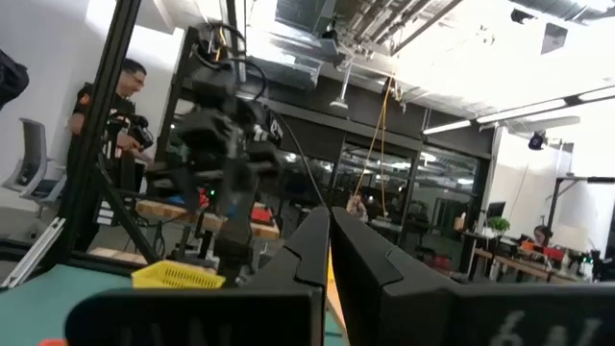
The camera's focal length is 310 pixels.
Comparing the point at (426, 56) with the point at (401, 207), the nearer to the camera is the point at (426, 56).
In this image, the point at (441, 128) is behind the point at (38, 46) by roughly 173 centimeters.
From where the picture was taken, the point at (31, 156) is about 295 centimeters away.
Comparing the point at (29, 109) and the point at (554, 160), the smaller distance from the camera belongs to the point at (29, 109).
